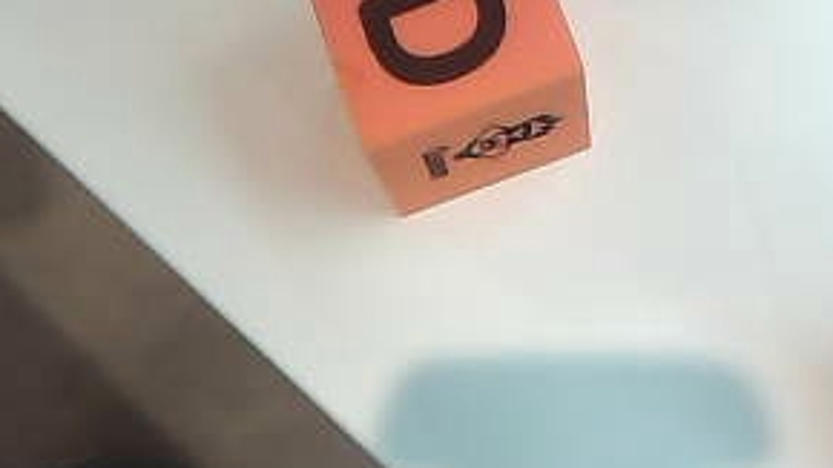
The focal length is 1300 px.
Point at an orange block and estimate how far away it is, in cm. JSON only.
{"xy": [449, 44], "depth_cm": 28.3}
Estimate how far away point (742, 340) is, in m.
0.312
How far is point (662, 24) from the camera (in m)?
0.330
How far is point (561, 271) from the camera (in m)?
0.322
